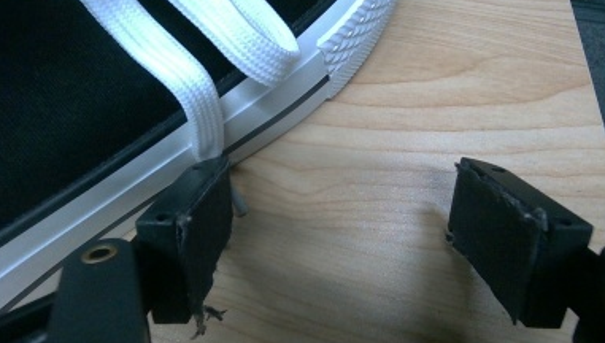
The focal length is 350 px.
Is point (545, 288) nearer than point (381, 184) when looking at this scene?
Yes

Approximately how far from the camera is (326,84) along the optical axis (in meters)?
0.120

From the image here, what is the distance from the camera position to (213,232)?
7.6 centimetres

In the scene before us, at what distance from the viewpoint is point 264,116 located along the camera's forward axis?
109 mm

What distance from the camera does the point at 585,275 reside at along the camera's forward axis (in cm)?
6.2

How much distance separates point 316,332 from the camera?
3.73 inches

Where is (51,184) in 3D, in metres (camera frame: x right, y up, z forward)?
(-0.059, -0.003, 0.082)

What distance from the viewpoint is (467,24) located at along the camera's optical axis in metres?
0.147

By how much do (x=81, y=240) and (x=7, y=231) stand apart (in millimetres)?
15

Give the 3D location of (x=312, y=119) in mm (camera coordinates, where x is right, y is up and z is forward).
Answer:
(3, 19, 124)

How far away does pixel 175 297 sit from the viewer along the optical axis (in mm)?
65

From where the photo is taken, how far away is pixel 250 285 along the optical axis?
100 mm

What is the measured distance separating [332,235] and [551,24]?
0.445ft

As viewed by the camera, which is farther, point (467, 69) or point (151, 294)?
point (467, 69)

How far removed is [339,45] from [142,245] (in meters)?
0.085

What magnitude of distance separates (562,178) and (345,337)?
0.287 ft

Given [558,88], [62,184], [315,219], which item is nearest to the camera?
[62,184]
